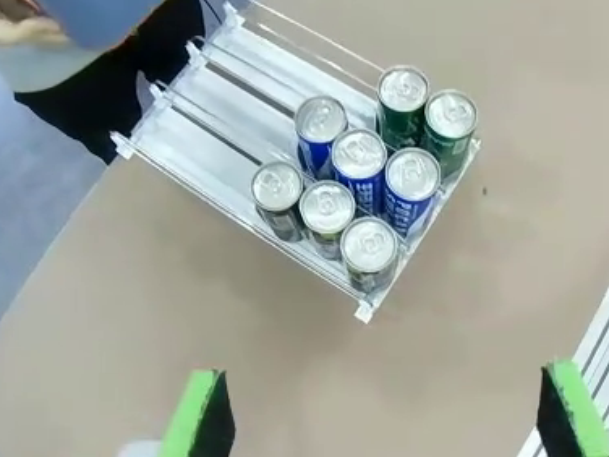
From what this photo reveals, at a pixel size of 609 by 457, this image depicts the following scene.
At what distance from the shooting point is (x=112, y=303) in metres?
0.672

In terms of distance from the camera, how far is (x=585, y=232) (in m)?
0.632

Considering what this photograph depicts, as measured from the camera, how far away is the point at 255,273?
2.175 feet

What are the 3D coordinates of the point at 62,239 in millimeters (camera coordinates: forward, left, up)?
(702, 309, -16)

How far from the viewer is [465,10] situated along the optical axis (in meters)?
0.729

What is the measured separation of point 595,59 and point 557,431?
28.13 inches

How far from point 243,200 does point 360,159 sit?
0.639 ft

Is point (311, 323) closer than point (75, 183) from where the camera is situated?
Yes

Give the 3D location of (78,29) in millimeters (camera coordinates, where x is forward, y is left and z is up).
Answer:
(452, 196, 163)

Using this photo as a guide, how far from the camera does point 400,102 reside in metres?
0.548

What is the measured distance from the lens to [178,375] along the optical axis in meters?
0.640

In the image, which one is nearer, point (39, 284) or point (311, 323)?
point (311, 323)

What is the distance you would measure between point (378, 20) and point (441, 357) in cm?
43.9

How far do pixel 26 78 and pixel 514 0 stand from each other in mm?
692

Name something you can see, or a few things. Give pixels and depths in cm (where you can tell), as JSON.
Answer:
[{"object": "low white wire three-lane dispenser", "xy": [216, 102]}, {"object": "brown table", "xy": [514, 13], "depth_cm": 72.1}]

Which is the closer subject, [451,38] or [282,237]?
[282,237]

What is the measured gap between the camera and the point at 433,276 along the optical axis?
63.9 centimetres

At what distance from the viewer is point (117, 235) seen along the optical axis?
0.694 meters
